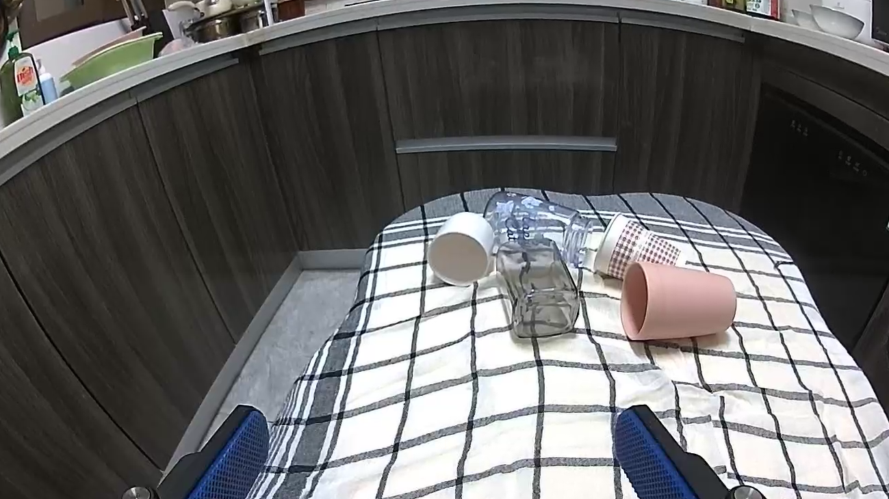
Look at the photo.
Input: Depth check: which is nearer the camera, the checked cloth seen at x=516, y=441 or the white cup seen at x=458, y=255?
Output: The checked cloth
Input: Find the true width of the white cup seen at x=458, y=255. In centimeters, please.
Output: 6.9 centimeters
Input: what's the real distance the pink cup seen at x=679, y=301 to the table seen at x=423, y=441
In centimeters, please.
Output: 25.2 centimeters
Input: How far away does the pink cup seen at x=679, y=301 sit from the point where this was shot? In centimeters, please.
Output: 33.3 centimeters
